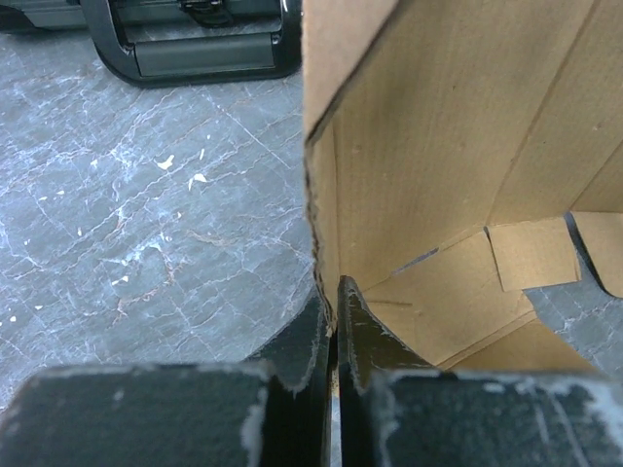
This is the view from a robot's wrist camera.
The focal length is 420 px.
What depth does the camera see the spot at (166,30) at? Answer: Roughly 30.5 cm
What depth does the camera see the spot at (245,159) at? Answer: Roughly 26.6 cm
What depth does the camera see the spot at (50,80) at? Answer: Roughly 30.6 cm
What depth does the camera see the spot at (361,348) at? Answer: Roughly 8.4 cm
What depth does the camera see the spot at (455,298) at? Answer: Roughly 21.6 cm
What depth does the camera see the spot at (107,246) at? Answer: Roughly 24.9 cm
